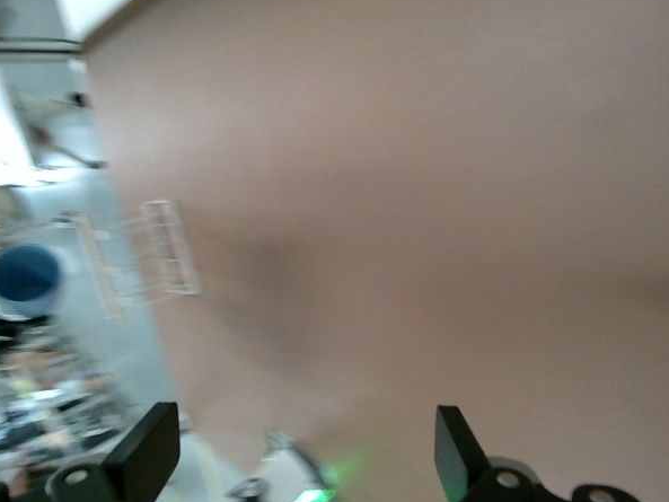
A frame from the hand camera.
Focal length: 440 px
1. What is the direct line distance between the point at (368, 288) and the point at (475, 205)?
a) 21 cm
b) 42 cm
a
2. Let me know the depth of the point at (475, 205).
a) 25 cm
b) 46 cm
b
3. Could you estimate how far the point at (368, 288) is from the camera?
a) 88 cm
b) 124 cm
c) 175 cm
d) 62 cm
d
